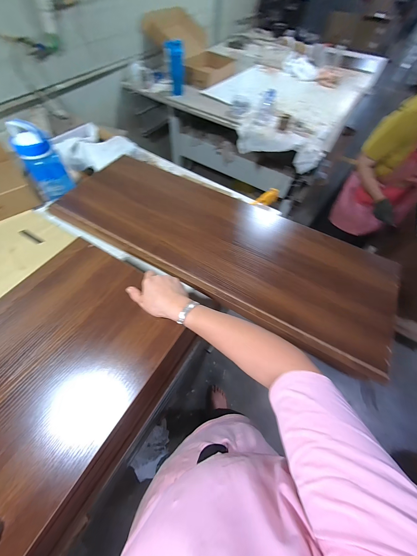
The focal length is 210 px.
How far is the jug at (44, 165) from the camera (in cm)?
67.3
